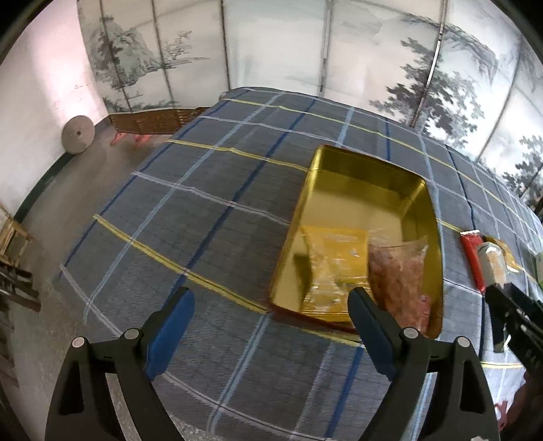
Using depth, how far is pixel (357, 403) from pixel (322, 315) in inches?
4.2
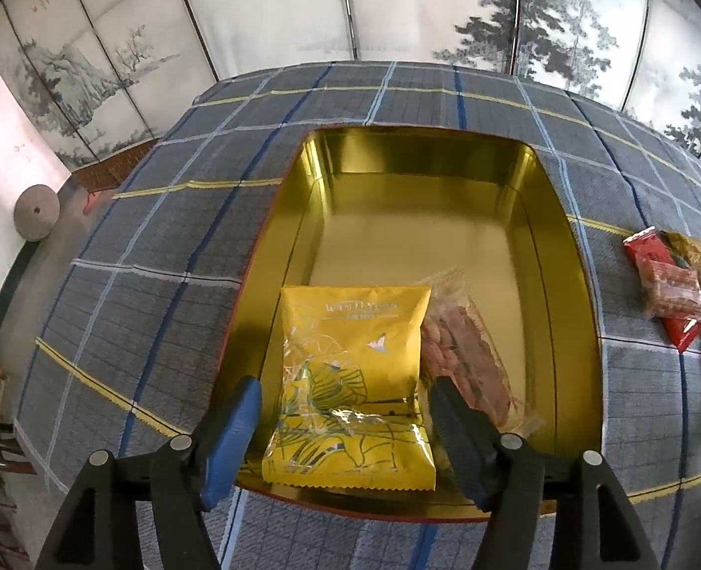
Using depth, how far is pixel (247, 413) from pixel (440, 220) in inches?
7.3
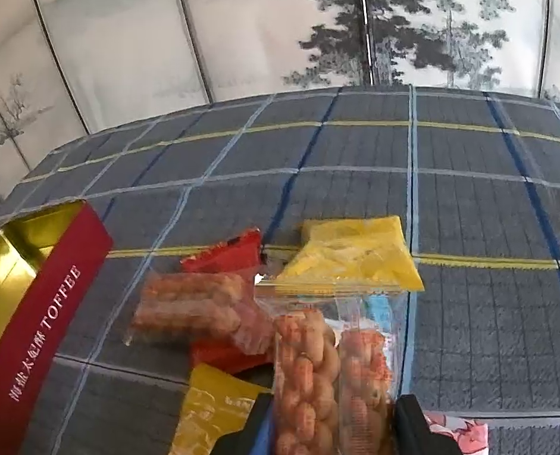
Using depth, how far is pixel (96, 449) from pixel (349, 192) in inches?
10.4
